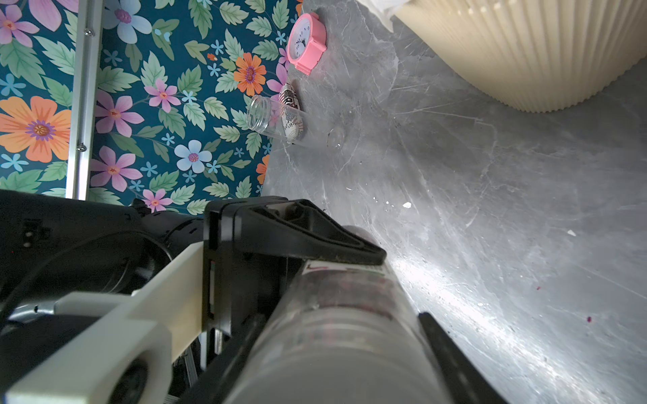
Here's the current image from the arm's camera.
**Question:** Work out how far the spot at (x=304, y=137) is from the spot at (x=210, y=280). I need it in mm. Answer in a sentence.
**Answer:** A string stretched from the spot at (x=304, y=137) to the spot at (x=210, y=280) would measure 452 millimeters.

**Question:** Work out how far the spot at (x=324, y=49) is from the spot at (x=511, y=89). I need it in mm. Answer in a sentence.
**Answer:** A string stretched from the spot at (x=324, y=49) to the spot at (x=511, y=89) would measure 427 millimeters.

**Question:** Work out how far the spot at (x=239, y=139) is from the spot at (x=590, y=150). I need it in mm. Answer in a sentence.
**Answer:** A string stretched from the spot at (x=239, y=139) to the spot at (x=590, y=150) would measure 719 millimeters.

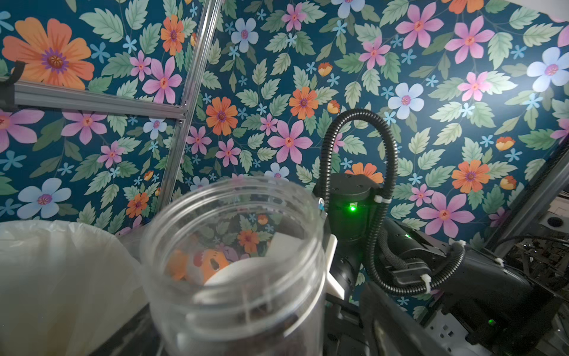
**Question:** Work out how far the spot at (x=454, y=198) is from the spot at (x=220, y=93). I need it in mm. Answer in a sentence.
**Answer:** A string stretched from the spot at (x=454, y=198) to the spot at (x=220, y=93) would measure 794 millimeters.

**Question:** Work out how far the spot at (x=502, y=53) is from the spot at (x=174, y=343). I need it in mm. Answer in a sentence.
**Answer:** A string stretched from the spot at (x=502, y=53) to the spot at (x=174, y=343) would measure 832 millimeters.

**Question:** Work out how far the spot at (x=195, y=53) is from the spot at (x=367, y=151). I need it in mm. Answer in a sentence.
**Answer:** A string stretched from the spot at (x=195, y=53) to the spot at (x=367, y=151) would measure 613 millimeters.

